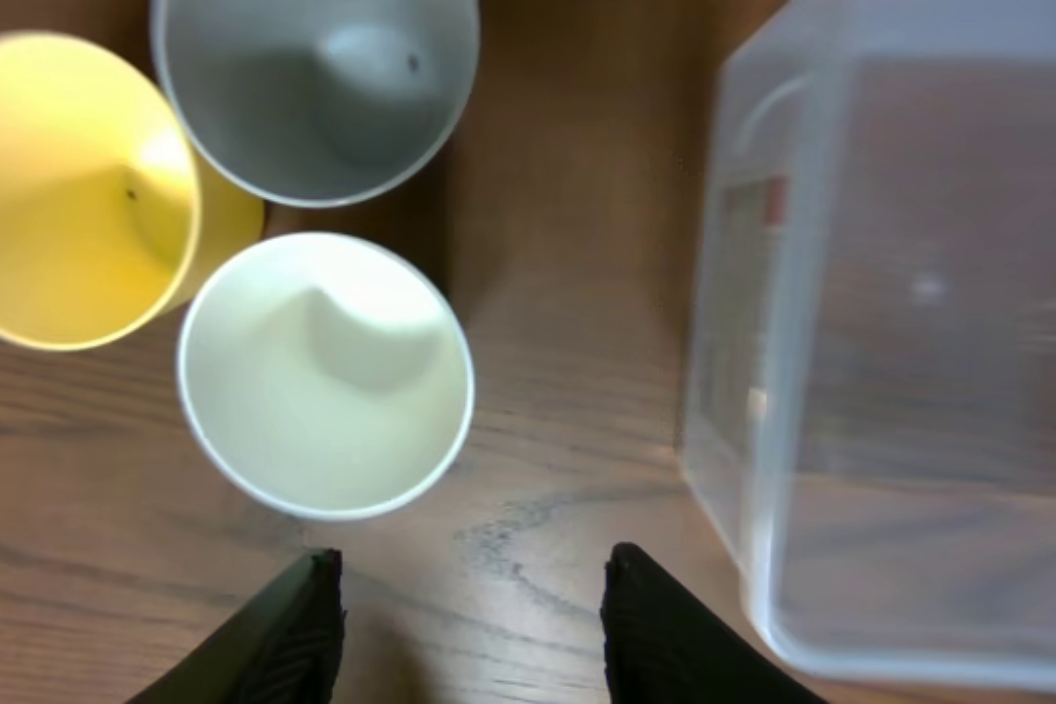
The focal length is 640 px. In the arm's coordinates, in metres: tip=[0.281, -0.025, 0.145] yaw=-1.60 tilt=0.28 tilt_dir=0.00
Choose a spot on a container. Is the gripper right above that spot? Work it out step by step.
Container: at (880, 413)
Going straight down, the gripper lands at: (458, 432)
Error right in the image ~ 0.165 m
Error up in the image ~ -0.014 m (as if seen from straight overhead; perspective puts the point's pixel above the landing spot)
Image right, in the arm's axes = (cos(yaw), sin(yaw)) = (cos(-1.60), sin(-1.60)) = (-0.029, -1.000)
Image up, in the arm's axes = (-sin(yaw), cos(yaw)) = (1.000, -0.029)
Move = error right * image right + error up * image up = 0.165 * (-0.029, -1.000) + (-0.014) * (1.000, -0.029) = (-0.019, -0.165) m
Goal = tip + move = (0.281, -0.025) + (-0.019, -0.165) = (0.262, -0.190) m
Distance to move = sqrt((-0.019)**2 + (-0.165)**2) = 0.166 m
Lined up (within 0.02 m)? 0.166 >= 0.02, so no
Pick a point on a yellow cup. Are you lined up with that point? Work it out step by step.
Yellow cup: at (73, 221)
Going straight down, the gripper lands at: (458, 432)
Error right in the image ~ -0.130 m
Error up in the image ~ 0.054 m
Image right, in the arm's axes = (cos(yaw), sin(yaw)) = (cos(-1.60), sin(-1.60)) = (-0.029, -1.000)
Image up, in the arm's axes = (-sin(yaw), cos(yaw)) = (1.000, -0.029)
Move = error right * image right + error up * image up = -0.130 * (-0.029, -1.000) + 0.054 * (1.000, -0.029) = (0.058, 0.128) m
Goal = tip + move = (0.281, -0.025) + (0.058, 0.128) = (0.339, 0.103) m
Distance to move = sqrt(0.058**2 + 0.128**2) = 0.141 m
Lined up (within 0.02 m)? 0.141 >= 0.02, so no
